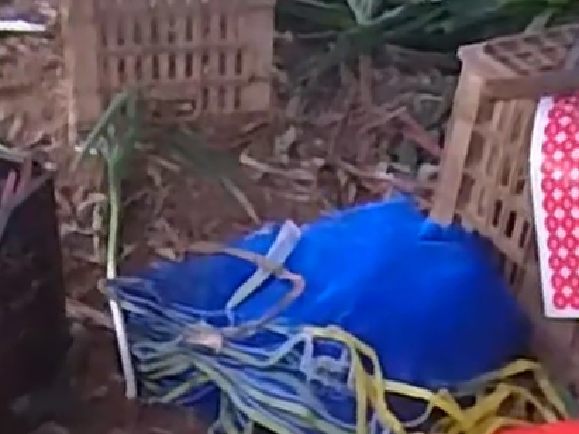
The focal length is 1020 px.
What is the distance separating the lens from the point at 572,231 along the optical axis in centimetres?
112.6

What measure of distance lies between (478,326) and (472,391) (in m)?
0.091

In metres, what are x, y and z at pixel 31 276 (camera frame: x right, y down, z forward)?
(-0.289, 0.067, 1.128)

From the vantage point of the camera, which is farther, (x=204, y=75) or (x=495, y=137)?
(x=204, y=75)

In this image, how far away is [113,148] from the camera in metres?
1.564

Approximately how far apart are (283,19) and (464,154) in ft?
2.143

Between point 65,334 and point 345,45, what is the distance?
86.8 centimetres

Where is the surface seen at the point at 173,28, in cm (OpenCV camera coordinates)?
(-17.6, -28.4, 156.0)

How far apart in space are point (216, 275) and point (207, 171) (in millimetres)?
296

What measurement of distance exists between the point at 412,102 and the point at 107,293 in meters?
0.708

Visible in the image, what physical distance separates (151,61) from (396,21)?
523 millimetres

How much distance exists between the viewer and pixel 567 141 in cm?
113.2

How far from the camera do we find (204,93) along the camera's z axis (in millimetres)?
1624

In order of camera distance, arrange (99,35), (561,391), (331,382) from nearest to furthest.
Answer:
(331,382) → (561,391) → (99,35)

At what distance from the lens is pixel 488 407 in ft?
3.657

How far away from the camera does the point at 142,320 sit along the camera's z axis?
1274 millimetres

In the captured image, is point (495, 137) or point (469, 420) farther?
point (495, 137)

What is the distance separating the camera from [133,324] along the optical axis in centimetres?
126.5

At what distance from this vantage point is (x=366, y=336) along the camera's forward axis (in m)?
1.116

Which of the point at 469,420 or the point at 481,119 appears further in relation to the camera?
the point at 481,119

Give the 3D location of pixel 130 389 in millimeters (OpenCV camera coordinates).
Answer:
(-186, 202, 1182)

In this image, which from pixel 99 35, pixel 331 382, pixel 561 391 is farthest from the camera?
pixel 99 35

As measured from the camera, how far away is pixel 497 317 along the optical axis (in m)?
1.203
